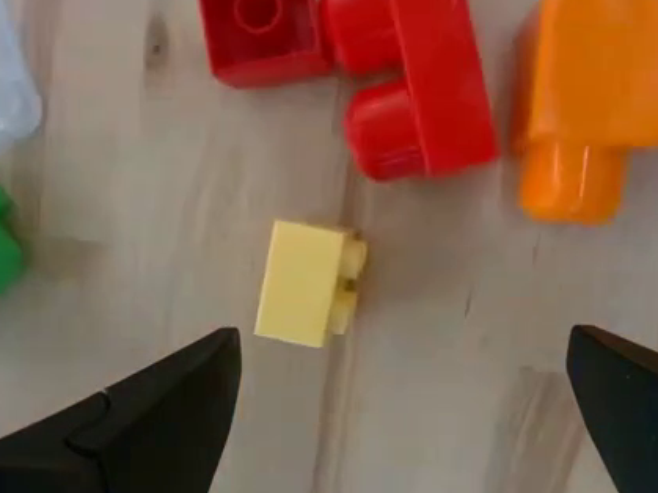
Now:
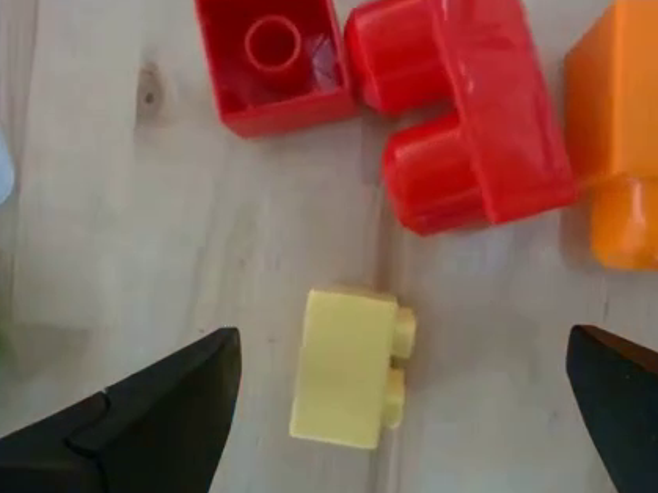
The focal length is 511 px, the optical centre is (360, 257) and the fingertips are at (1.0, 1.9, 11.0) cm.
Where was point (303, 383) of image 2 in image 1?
[267, 295]
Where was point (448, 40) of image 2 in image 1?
[402, 14]
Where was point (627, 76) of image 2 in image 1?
[551, 54]
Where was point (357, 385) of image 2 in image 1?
[307, 297]
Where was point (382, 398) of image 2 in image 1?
[327, 308]
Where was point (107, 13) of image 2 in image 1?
out of view
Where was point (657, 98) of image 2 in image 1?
[576, 74]
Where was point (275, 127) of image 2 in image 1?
[258, 81]
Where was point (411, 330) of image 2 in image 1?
[358, 257]
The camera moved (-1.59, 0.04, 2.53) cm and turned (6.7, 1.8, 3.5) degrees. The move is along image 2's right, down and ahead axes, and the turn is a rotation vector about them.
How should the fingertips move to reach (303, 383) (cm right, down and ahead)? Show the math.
Match in image 1: (267, 295)
Lens distortion: small
With the camera's turn undone = (267, 295) rotated by (-6.7, -1.8, -3.5) degrees = (253, 363)
Parallax in x = 253 - 303 = -50 px
Pixels from centre = 253 - 360 = -107 px
Depth = (focal length * move right - pixels from centre * move ahead) / parallax = (511 * (-1.59) - (-107) * 2.53) / (-50) = (-812.49 - (-270.71)) / (-50) = -541.78 / (-50) = 10.8 cm
Right of the camera = (x - centre x) * depth / focal length = (303 - 360) * 10.8 / 511 = -1.2 cm
Down from the camera = (y - centre y) * depth / focal length = (383 - 257) * 10.8 / 511 = 2.7 cm
Offset = (right, down, depth) - fingertips = (-1.2, 2.7, 10.8) - (1.0, 1.9, 11.0) = (-2.2, 0.8, -0.2) cm
Between the fingers? maybe
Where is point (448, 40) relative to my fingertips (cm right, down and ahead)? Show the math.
Match in image 1: (402, 14)
Lens distortion: small
With the camera's turn undone = (402, 14) rotated by (-6.7, -1.8, -3.5) degrees = (372, 83)
Parallax in x = 372 - 448 = -76 px
Pixels from centre = 372 - 360 = 12 px
Depth = (focal length * move right - pixels from centre * move ahead) / parallax = (511 * (-1.59) - 12 * 2.53) / (-76) = (-812.49 - 30.36) / (-76) = -842.85 / (-76) = 11.1 cm
Right of the camera = (x - centre x) * depth / focal length = (448 - 360) * 11.1 / 511 = 1.9 cm
Down from the camera = (y - centre y) * depth / focal length = (40 - 257) * 11.1 / 511 = -4.7 cm
Offset = (right, down, depth) - fingertips = (1.9, -4.7, 11.1) - (1.0, 1.9, 11.0) = (0.9, -6.6, 0.1) cm
Between the fingers? no
